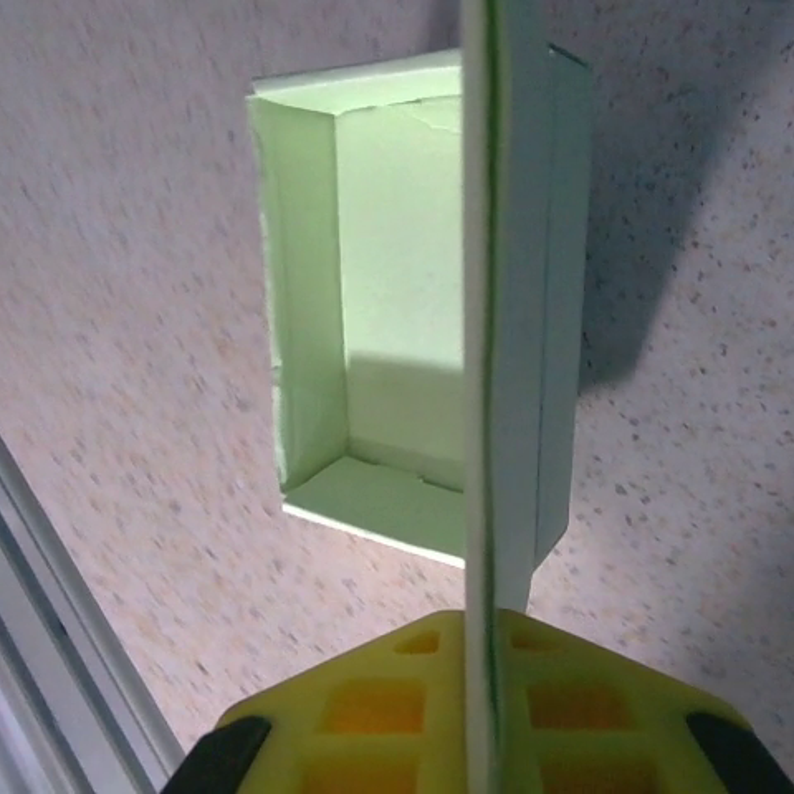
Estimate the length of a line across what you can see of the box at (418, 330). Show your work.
Actual size ≈ 15.1 cm
Edges: (418, 57), (418, 551)
Size in the image = 551 - 57 = 494 px
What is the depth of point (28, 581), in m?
0.319
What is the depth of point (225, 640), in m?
0.289
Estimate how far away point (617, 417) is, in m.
0.251
